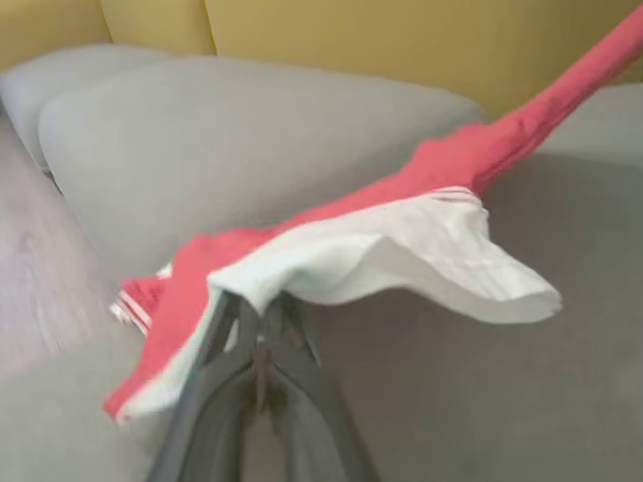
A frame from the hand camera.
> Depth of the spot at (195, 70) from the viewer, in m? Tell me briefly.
Maybe 1.155 meters.
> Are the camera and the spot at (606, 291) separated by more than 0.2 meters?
Yep
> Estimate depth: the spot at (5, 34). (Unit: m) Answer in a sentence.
I'd estimate 2.095 meters.
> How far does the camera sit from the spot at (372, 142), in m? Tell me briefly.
0.648 meters.
